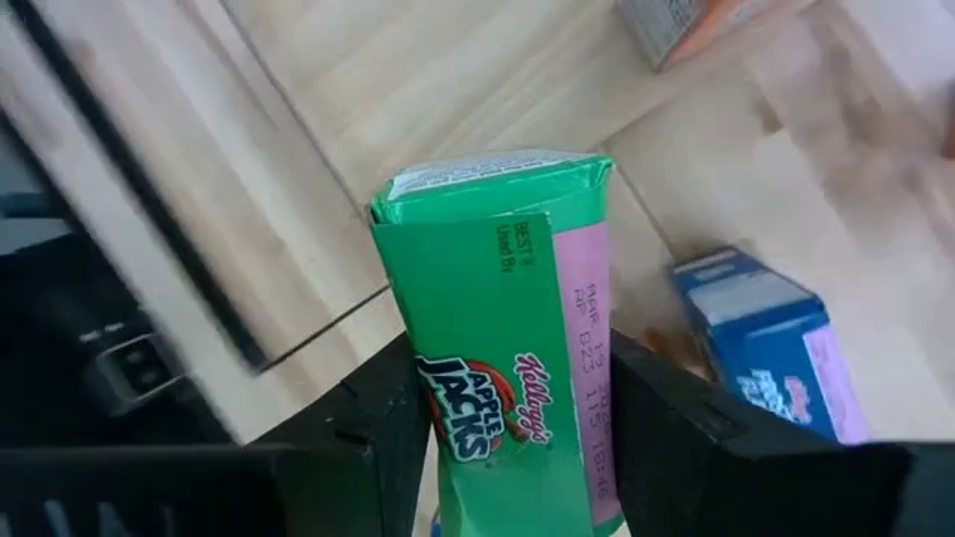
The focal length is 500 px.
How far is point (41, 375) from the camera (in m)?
0.349
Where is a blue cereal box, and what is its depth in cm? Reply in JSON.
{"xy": [757, 315], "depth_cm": 18.4}
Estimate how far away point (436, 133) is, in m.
0.273
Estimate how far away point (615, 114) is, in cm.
24.9
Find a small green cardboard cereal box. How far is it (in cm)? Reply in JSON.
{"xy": [488, 228], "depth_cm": 7.8}
